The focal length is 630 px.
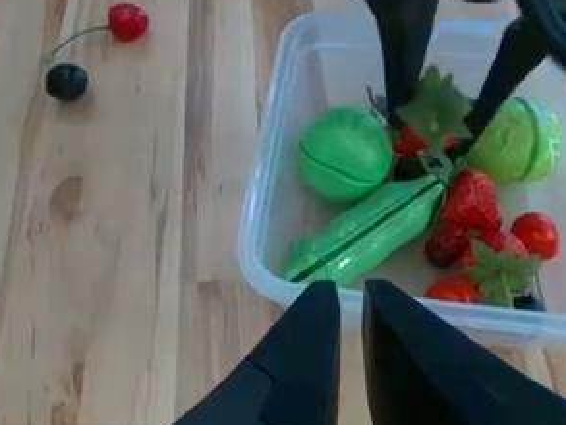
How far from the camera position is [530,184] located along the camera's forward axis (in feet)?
1.252

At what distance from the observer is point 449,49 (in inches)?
15.88

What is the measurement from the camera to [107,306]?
350 millimetres

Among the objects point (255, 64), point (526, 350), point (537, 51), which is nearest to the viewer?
point (537, 51)

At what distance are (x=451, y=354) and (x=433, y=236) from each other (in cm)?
28.5

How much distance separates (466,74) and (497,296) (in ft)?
0.519

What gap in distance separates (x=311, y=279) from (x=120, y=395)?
0.115 m

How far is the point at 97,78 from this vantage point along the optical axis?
0.449 meters

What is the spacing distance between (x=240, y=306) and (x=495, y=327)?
0.135 meters

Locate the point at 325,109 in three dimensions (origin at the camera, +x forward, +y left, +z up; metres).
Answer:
(0.416, -0.028, 0.069)

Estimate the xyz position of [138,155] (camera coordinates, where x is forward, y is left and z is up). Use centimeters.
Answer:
(40.9, 9.5, 3.7)

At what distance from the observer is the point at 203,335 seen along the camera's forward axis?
340 mm

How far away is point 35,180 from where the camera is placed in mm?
399

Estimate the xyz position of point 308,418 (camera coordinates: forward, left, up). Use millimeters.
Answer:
(62, -2, -20)

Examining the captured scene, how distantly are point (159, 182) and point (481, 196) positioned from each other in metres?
0.195

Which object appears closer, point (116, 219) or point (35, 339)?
point (35, 339)

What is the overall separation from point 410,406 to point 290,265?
25.6cm

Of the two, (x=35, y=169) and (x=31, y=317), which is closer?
(x=31, y=317)

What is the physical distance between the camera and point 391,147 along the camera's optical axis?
371 mm

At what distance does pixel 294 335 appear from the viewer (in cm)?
8.2

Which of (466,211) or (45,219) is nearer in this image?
(466,211)

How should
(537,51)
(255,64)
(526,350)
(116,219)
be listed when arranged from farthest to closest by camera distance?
(255,64) → (116,219) → (526,350) → (537,51)

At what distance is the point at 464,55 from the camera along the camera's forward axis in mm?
403
